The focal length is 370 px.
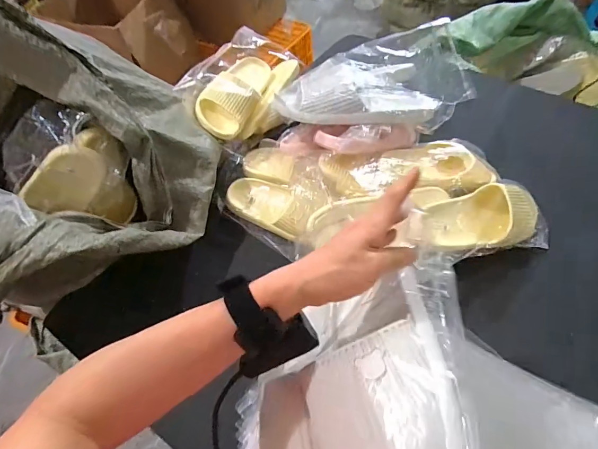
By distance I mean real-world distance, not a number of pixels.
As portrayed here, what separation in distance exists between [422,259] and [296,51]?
58.90 inches

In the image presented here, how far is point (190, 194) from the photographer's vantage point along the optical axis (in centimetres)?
59.8

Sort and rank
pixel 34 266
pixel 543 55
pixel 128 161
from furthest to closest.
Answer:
pixel 543 55 → pixel 128 161 → pixel 34 266

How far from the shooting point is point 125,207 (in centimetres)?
60.6

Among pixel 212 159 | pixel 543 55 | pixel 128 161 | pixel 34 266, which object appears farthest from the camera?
pixel 543 55

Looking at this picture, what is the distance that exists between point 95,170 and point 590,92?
4.808ft

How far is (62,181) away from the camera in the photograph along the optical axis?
0.525 metres

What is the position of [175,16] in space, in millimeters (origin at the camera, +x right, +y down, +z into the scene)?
(-445, -750, 1338)

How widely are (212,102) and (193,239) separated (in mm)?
295

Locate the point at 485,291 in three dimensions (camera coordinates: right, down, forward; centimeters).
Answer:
(31.4, 11.3, 62.4)

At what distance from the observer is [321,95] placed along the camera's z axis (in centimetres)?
60.0

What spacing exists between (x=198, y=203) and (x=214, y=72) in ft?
0.908

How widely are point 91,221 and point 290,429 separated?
0.386m

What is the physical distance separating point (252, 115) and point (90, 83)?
28.8cm

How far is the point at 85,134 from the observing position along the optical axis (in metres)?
0.539

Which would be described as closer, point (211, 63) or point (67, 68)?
point (67, 68)

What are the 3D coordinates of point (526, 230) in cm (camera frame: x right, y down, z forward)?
(37.4, 0.9, 60.8)

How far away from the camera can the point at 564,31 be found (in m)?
1.218

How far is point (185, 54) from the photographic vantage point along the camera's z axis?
140.4cm

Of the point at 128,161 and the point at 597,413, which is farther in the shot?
the point at 128,161

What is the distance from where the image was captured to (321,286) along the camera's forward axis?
277 mm

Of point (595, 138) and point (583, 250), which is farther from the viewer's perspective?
point (595, 138)

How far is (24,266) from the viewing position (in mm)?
435
